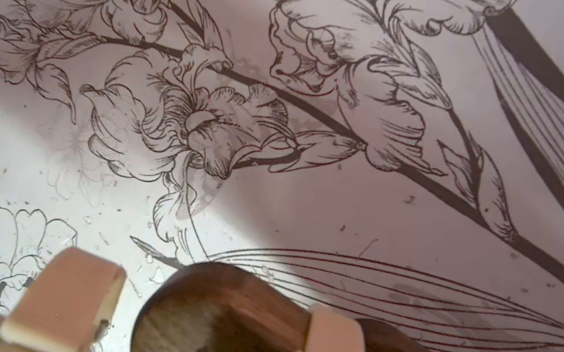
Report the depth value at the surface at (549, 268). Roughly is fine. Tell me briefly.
Looks like 188 millimeters.

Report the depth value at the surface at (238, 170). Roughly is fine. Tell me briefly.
Looks like 192 millimeters.

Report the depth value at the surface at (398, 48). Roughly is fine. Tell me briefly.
Looks like 193 millimeters.

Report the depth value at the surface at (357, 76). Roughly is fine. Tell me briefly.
Looks like 193 millimeters.

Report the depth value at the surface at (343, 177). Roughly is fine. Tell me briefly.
Looks like 191 millimeters.

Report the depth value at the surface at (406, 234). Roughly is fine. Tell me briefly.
Looks like 190 millimeters.

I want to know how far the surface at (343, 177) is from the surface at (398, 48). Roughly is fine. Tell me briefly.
Around 59 millimeters.

